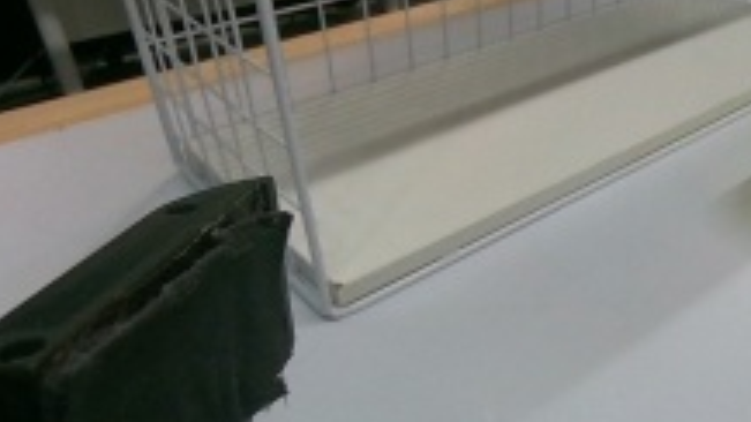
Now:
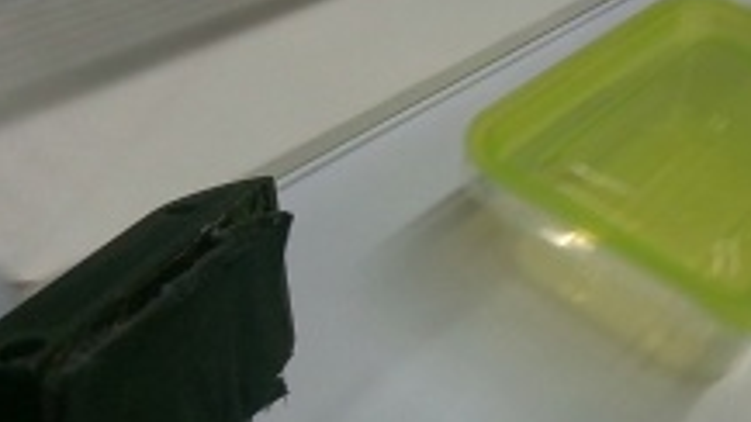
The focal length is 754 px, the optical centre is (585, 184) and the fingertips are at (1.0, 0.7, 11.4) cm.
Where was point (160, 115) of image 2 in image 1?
[420, 177]
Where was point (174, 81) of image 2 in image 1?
[427, 154]
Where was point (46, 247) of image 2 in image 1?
[351, 262]
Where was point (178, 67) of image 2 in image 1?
[429, 144]
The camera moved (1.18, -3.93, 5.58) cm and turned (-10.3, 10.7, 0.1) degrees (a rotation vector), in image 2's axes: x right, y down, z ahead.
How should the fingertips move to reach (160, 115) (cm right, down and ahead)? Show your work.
Match in image 1: (420, 177)
Lens distortion: small
Without the rotation = (420, 177) rotated by (10.3, -10.7, -0.1) degrees = (259, 35)
Disparity in x = 259 - 160 = 99 px
Pixels from centre = 259 - 585 = -326 px
Depth = (focal length * move right - pixels from centre * move ahead) / disparity = (754 * 1.18 - (-326) * 5.58) / 99 = (889.72 - (-1819.08)) / 99 = 2708.8 / 99 = 27.4 cm
Right of the camera ≈ -15.6 cm
Down from the camera ≈ -2.5 cm
Offset = (right, down, depth) - fingertips = (-15.6, -2.5, 27.4) - (1.0, 0.7, 11.4) = (-16.6, -3.2, 16.0) cm
Between the fingers? no
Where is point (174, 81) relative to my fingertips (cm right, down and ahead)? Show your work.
Match in image 1: (427, 154)
Lens distortion: small
Without the rotation = (427, 154) rotated by (10.3, -10.7, -0.1) degrees = (266, 10)
Disparity in x = 266 - 174 = 92 px
Pixels from centre = 266 - 585 = -319 px
Depth = (focal length * move right - pixels from centre * move ahead) / disparity = (754 * 1.18 - (-319) * 5.58) / 92 = (889.72 - (-1780.02)) / 92 = 2669.74 / 92 = 29.0 cm
Right of the camera = (x - centre x) * depth / focal length = (174 - 585) * 29.0 / 754 = -15.8 cm
Down from the camera = (y - centre y) * depth / focal length = (81 - 184) * 29.0 / 754 = -4.0 cm
Offset = (right, down, depth) - fingertips = (-15.8, -4.0, 29.0) - (1.0, 0.7, 11.4) = (-16.8, -4.7, 17.6) cm
Between the fingers? no
